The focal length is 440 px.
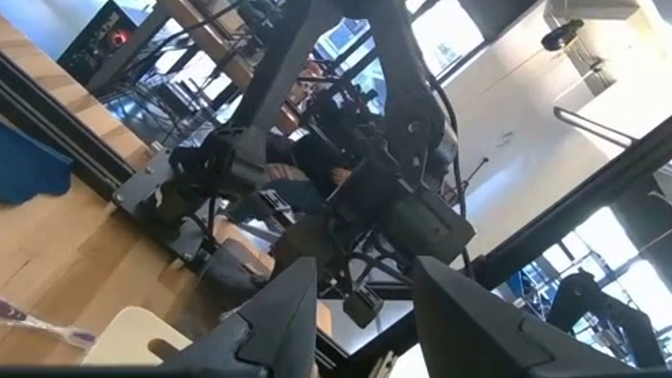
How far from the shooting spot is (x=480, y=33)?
438.6 cm

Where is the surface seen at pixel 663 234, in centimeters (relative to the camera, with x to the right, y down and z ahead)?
(338.6, 47.2, 453.9)

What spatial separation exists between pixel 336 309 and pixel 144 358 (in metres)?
0.463

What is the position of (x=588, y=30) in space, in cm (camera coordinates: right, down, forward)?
(231.9, -145.7, 404.4)

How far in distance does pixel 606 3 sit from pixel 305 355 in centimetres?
446.4

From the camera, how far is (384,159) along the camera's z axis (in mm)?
427

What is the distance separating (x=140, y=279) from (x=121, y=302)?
1.83 inches

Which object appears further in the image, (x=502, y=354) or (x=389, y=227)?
(x=389, y=227)

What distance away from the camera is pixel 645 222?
14.987 feet

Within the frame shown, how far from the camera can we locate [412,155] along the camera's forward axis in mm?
419

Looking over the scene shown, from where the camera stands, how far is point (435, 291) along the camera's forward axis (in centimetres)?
8.8

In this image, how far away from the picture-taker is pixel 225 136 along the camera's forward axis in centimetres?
53.0

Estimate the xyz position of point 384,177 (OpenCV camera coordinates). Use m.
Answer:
(0.046, -0.011, 0.426)

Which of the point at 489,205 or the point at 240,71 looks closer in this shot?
the point at 240,71

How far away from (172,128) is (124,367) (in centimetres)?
268.4

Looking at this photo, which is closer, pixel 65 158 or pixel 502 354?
pixel 502 354

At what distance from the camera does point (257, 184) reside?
1.753 feet

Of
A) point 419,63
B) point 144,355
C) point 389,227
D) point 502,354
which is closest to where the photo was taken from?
point 502,354

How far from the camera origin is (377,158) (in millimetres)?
429

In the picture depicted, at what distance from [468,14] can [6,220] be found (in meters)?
4.599

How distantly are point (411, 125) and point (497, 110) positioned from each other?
4466 mm

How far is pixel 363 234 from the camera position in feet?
1.432

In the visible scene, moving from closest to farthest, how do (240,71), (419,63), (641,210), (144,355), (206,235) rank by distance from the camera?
(144,355), (419,63), (206,235), (240,71), (641,210)
